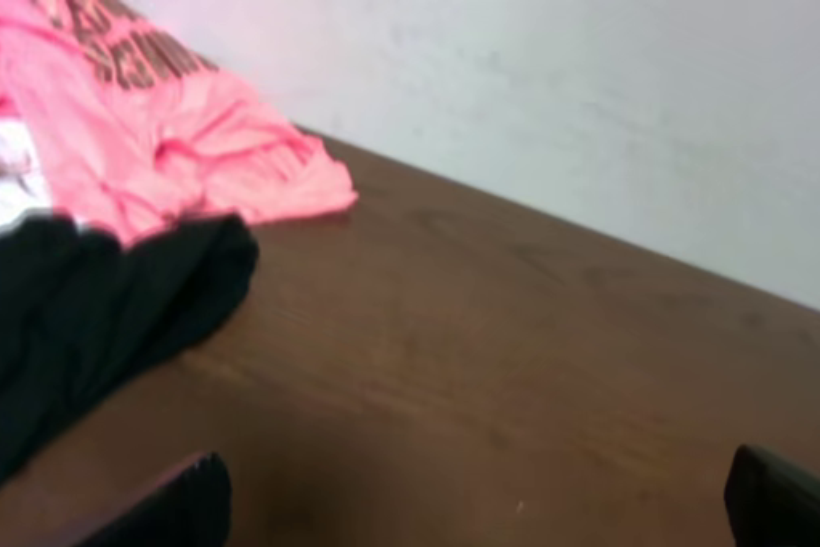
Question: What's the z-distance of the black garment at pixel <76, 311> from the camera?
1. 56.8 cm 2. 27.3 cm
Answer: 2

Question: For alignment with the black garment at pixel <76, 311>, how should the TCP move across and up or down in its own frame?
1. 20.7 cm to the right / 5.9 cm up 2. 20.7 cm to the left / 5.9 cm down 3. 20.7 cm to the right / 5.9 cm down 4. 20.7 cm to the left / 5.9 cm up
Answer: 2

